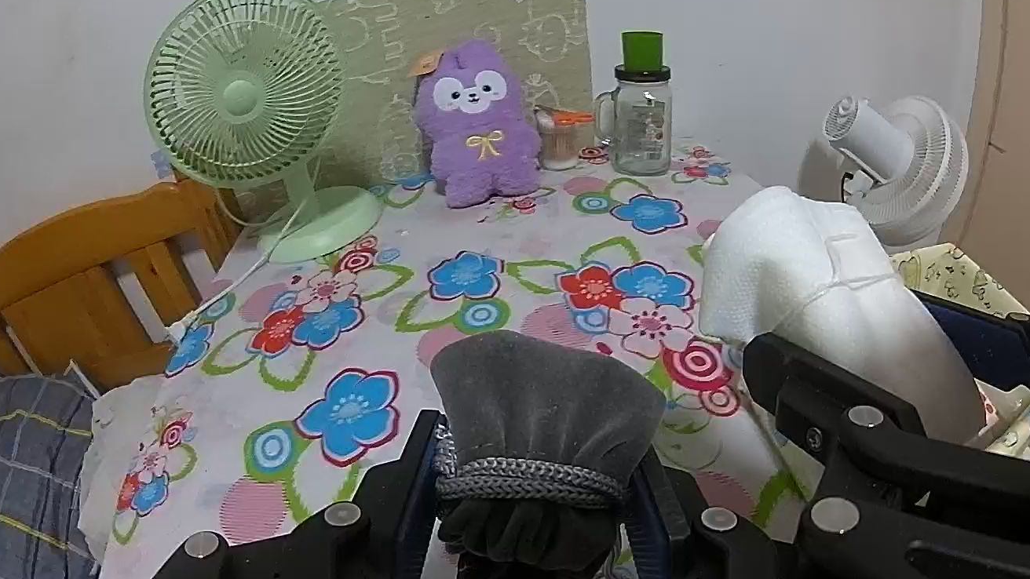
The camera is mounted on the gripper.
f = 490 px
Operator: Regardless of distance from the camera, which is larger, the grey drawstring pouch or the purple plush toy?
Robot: the purple plush toy
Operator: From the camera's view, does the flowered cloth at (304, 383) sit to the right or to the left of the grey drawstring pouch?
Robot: left
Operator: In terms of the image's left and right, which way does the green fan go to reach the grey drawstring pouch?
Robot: right
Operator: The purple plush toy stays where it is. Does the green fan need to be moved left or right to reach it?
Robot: right
